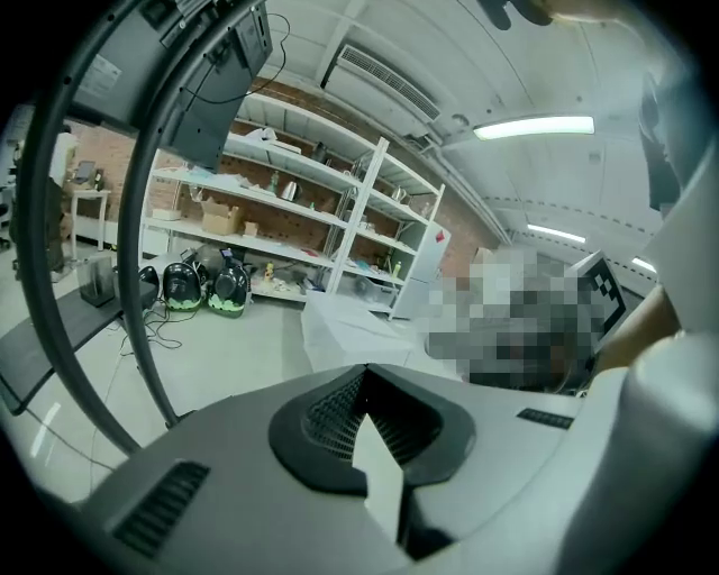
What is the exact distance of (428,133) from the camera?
1.818 m

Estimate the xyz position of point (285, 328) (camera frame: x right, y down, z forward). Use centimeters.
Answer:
(-69.8, 39.6, 142.0)

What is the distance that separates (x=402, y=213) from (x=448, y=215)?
160.7cm

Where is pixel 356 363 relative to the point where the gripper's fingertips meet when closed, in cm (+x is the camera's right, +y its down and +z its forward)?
(-4.4, 34.8, 70.6)

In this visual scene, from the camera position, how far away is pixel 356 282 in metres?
2.578

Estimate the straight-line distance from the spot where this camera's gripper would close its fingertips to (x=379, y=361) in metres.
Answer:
0.870

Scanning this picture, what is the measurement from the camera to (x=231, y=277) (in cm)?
116.5

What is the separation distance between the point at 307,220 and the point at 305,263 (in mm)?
581

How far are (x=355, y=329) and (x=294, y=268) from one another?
152.1cm

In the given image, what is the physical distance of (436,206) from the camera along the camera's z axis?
2043 millimetres

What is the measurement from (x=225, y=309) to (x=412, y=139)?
10.241ft

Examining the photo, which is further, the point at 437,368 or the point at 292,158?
the point at 437,368

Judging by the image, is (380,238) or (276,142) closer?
(276,142)

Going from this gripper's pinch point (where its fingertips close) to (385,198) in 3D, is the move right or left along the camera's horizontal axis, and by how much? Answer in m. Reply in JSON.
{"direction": "right", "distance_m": 0.231}

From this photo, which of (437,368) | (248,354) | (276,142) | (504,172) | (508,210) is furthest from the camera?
(508,210)

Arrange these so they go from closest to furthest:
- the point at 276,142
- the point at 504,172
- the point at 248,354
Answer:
1. the point at 248,354
2. the point at 276,142
3. the point at 504,172

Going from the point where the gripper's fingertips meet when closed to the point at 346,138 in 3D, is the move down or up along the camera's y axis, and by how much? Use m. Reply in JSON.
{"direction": "up", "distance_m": 1.520}

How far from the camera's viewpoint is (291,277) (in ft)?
6.638

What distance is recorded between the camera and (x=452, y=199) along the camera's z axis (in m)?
3.002

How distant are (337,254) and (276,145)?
46.32 inches

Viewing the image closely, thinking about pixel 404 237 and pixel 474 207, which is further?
pixel 474 207

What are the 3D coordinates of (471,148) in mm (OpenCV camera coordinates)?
(1701, -2154, 1989)

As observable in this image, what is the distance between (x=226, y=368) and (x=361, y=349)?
827mm

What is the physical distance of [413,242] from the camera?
2.288m

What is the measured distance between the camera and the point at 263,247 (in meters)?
1.390

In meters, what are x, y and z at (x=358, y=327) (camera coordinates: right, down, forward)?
(-0.031, 0.282, 1.092)

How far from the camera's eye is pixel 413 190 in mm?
2225
